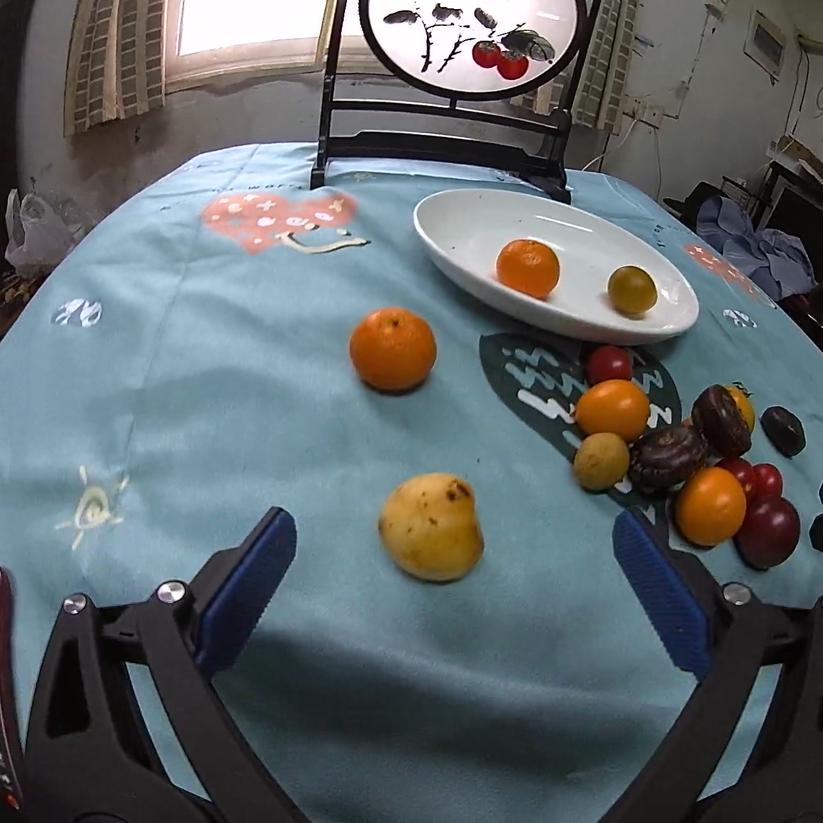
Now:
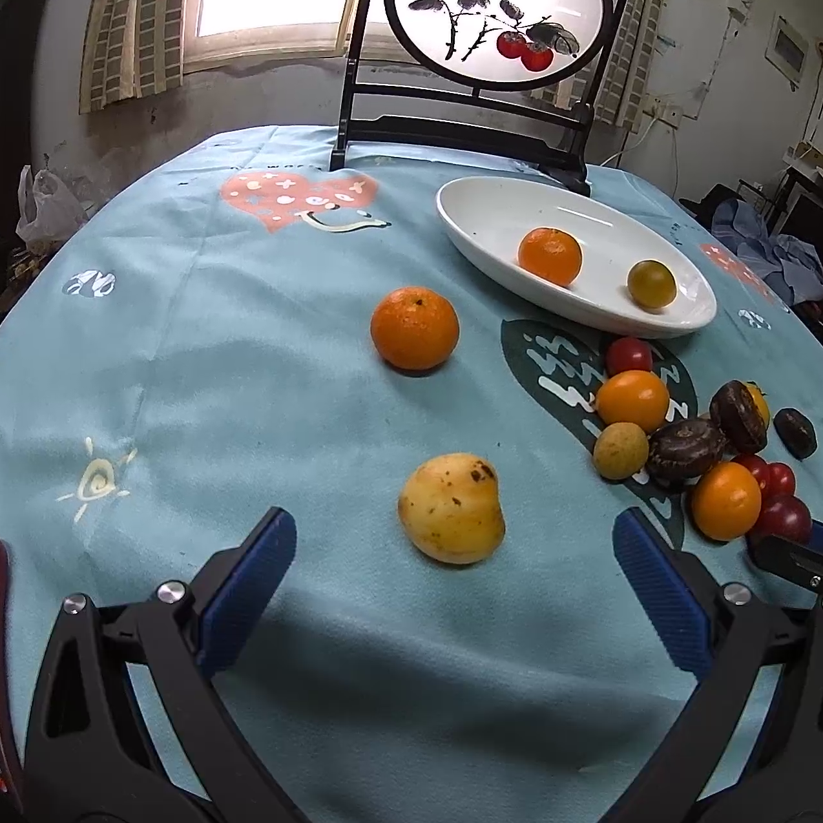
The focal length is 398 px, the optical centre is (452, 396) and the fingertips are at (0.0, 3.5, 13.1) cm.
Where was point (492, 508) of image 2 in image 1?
[469, 526]
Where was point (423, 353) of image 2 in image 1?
[401, 374]
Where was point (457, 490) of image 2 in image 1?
[434, 510]
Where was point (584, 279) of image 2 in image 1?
[563, 289]
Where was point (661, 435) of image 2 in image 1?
[642, 442]
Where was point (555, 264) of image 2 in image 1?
[532, 276]
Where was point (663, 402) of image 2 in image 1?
[644, 410]
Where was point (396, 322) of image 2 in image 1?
[373, 344]
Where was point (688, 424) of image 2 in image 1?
[670, 431]
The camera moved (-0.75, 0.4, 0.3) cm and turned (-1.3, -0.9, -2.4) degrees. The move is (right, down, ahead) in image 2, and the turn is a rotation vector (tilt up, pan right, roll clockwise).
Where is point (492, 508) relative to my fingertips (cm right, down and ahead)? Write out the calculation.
Match in image 1: (469, 526)
Lens distortion: too large to triangulate
Depth ≈ 12.7 cm
Right of the camera = (x - centre x) × depth / focal length = (492 - 452) × 12.7 / 398 = 1.3 cm
Down from the camera = (y - centre y) × depth / focal length = (508 - 396) × 12.7 / 398 = 3.6 cm
Offset = (right, down, depth) - fingertips = (1.3, 3.6, 12.7) - (0.0, 3.5, 13.1) = (1.3, 0.1, -0.4) cm
Would the fingertips close on that exact spot? yes
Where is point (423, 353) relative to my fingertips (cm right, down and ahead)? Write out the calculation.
Match in image 1: (401, 374)
Lens distortion: small
With the camera's turn undone = (401, 374) rotated by (1.3, 0.9, 2.4) degrees = (408, 363)
Shift in x = 408 - 423 = -15 px
Pixels from centre = 408 - 452 = -44 px
Depth = (focal length × move right - pixels from centre × move ahead) / shift = (398 × (-0.75) - (-44) × 0.3) / (-15) = (-298.5 - (-13.2)) / (-15) = -285.3 / (-15) = 19.0 cm
Right of the camera = (x - centre x) × depth / focal length = (423 - 452) × 19.0 / 398 = -1.4 cm
Down from the camera = (y - centre y) × depth / focal length = (353 - 396) × 19.0 / 398 = -2.1 cm
Offset = (right, down, depth) - fingertips = (-1.4, -2.1, 19.0) - (0.0, 3.5, 13.1) = (-1.4, -5.6, 5.9) cm
Would the fingertips close on that exact spot? no
